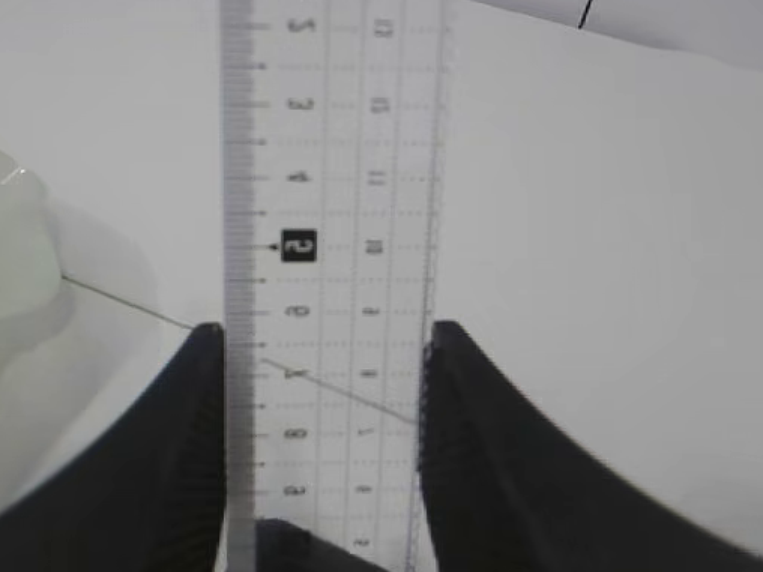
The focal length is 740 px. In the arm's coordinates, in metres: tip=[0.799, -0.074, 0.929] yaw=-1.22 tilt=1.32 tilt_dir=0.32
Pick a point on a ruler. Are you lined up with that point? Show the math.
Ruler: at (334, 158)
Where the gripper would land, going straight down: (322, 343)
Error right in the image ≈ -0.003 m
Error up in the image ≈ 0.006 m
Image right, in the arm's axes = (cos(yaw), sin(yaw)) = (cos(-1.22), sin(-1.22)) = (0.344, -0.939)
Image up, in the arm's axes = (-sin(yaw), cos(yaw)) = (0.939, 0.344)
Move = error right · image right + error up · image up = -0.003 · (0.344, -0.939) + 0.006 · (0.939, 0.344) = (0.005, 0.005) m
Goal = tip + move = (0.799, -0.074) + (0.005, 0.005) = (0.804, -0.069) m
Length of the move = √(0.005² + 0.005²) = 0.007 m
Lined up (within 0.02 m)? 0.007 < 0.02, so yes
